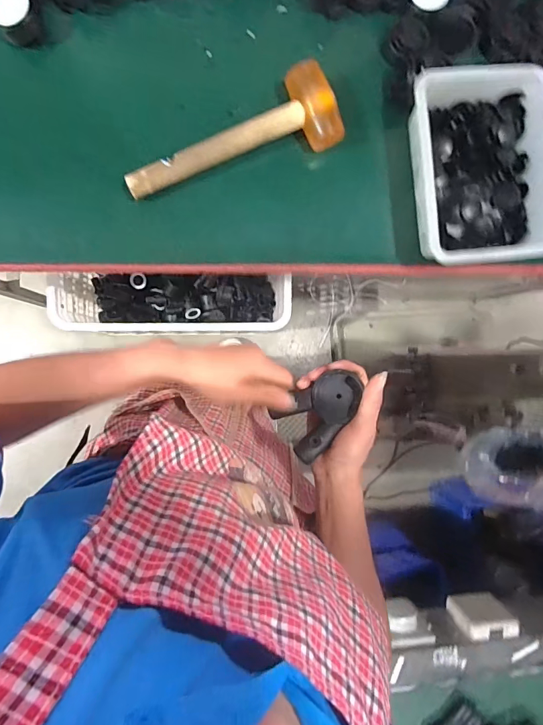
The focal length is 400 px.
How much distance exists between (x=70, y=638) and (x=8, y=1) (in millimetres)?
657

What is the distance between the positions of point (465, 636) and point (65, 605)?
735 millimetres

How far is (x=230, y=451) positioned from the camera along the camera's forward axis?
36.7cm

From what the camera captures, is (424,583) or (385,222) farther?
(424,583)

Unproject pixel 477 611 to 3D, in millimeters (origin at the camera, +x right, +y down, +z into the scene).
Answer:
(365, 441, 708)

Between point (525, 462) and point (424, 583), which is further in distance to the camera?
point (424, 583)

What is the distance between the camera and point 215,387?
400 mm

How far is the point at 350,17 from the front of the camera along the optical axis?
53.8cm

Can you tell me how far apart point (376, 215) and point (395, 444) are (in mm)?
1081

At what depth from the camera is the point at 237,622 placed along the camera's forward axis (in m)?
0.206

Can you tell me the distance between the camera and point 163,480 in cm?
27.9

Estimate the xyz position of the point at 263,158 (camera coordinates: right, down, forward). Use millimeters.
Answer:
(-10, -268, 527)

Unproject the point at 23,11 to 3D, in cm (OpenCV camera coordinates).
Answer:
(-29.1, -41.1, 46.9)

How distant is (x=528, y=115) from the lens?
0.514 meters

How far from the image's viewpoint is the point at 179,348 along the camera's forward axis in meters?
0.389

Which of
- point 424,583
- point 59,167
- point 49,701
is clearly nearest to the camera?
point 49,701

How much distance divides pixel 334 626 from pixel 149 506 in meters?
0.138

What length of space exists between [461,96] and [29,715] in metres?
0.699

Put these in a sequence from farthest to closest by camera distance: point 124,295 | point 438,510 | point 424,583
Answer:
point 438,510
point 124,295
point 424,583

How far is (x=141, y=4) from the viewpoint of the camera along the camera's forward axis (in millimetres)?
514

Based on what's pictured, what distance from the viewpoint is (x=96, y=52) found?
1.711 ft

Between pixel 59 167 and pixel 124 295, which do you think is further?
pixel 124 295

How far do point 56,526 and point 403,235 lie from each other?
51.9cm
